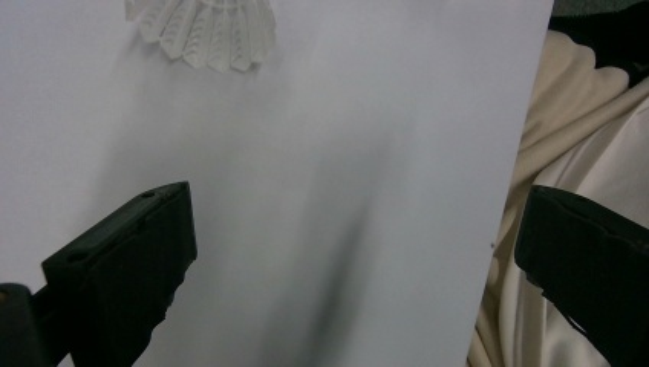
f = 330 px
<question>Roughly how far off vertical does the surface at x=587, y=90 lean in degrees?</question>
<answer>Roughly 86 deg</answer>
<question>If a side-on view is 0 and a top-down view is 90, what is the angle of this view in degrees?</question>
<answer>Roughly 82 deg</answer>
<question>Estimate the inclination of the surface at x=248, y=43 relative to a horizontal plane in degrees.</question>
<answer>Roughly 1 deg</answer>
